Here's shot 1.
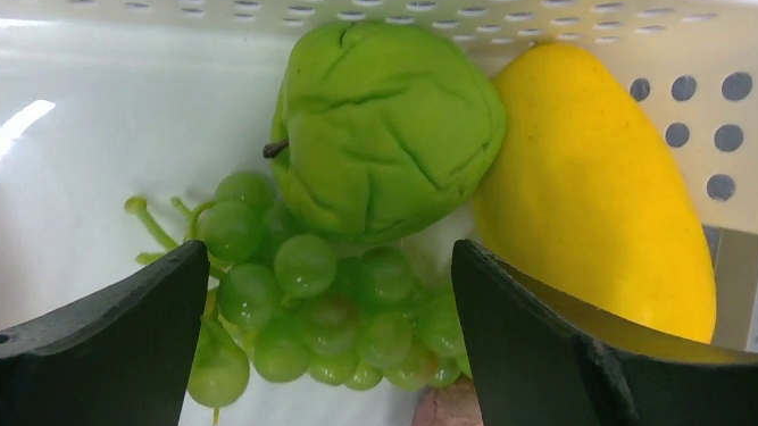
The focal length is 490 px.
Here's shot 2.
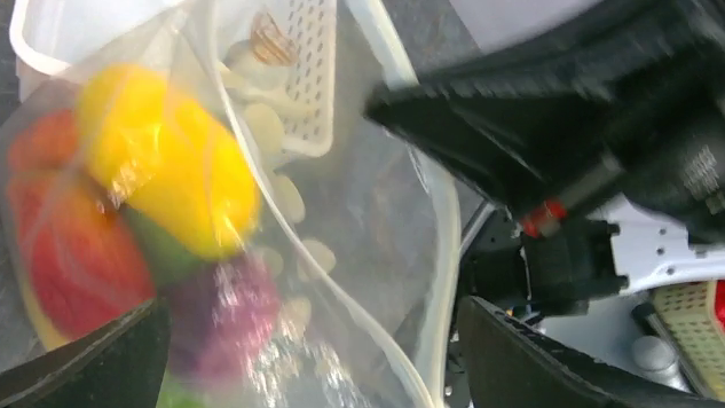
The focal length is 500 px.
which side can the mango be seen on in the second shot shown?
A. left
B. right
A. left
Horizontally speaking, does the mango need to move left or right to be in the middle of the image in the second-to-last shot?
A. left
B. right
A. left
